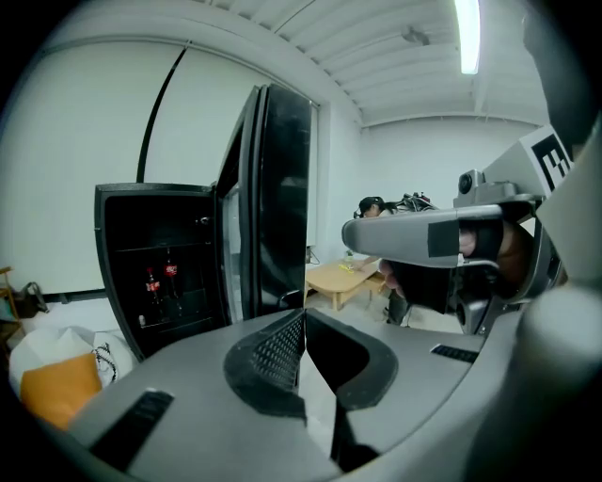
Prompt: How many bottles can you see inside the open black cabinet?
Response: I can see two bottles.

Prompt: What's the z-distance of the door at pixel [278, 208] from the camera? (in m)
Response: Close to 0.10 m.

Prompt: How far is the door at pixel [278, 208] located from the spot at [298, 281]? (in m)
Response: 0.06 m

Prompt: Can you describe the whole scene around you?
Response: I'm in a white-walled room with a bright ceiling light, and a grey and black gripper fills the foreground. A black mini fridge stands open on the left, near an orange cushion and some white fabric. Farther back there is a light wooden table, and a person in a dark cap is partly hidden behind another grey device on the right.

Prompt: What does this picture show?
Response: It shows a wide-angle view past a grey and black gripper, with an open black mini fridge holding bottles in a white room.

